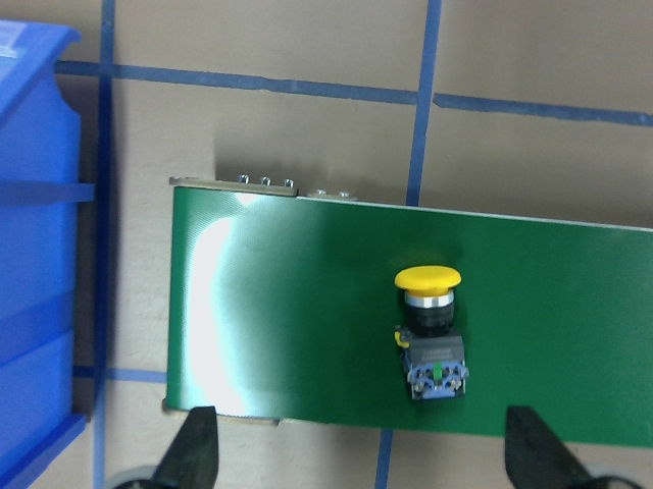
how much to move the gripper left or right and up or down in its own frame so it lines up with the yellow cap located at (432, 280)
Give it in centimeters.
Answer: Move 5.1 cm to the right and 2.1 cm up.
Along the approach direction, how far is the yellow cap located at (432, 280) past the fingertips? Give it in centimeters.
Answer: About 13.9 cm along the axis.
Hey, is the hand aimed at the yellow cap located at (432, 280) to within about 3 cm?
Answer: nope
